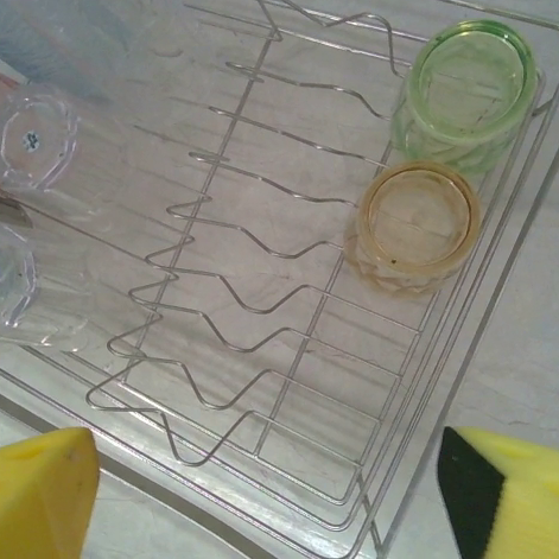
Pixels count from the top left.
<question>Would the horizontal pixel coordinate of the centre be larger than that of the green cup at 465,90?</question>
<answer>no</answer>
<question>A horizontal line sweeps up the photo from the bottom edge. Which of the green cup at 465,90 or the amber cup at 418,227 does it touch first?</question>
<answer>the amber cup</answer>
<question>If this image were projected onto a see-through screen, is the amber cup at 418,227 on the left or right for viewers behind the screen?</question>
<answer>left</answer>
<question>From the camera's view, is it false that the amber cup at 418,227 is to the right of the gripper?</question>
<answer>no</answer>
